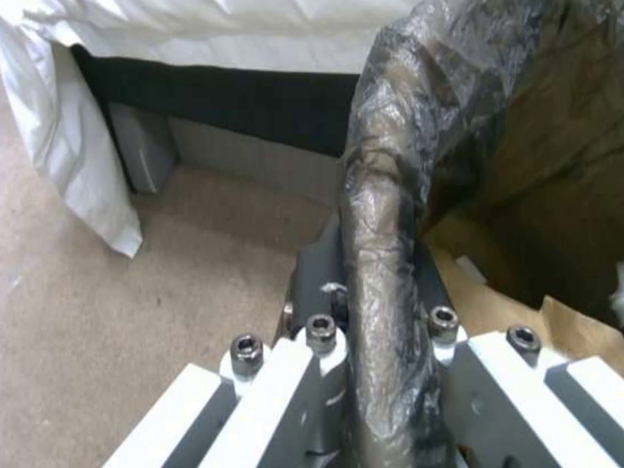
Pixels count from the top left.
<question>Is point (356, 42) at a shallower depth than point (0, 280)? Yes or no?</question>
<answer>yes</answer>
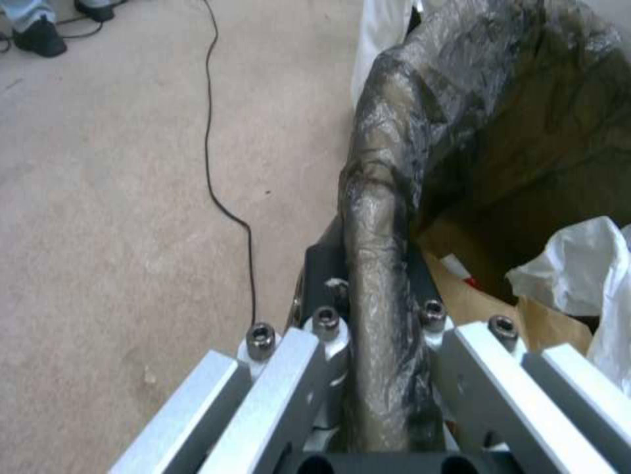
<question>Is point (190, 111) at a shallower depth than point (536, 120)? Yes or no?</question>
<answer>no</answer>
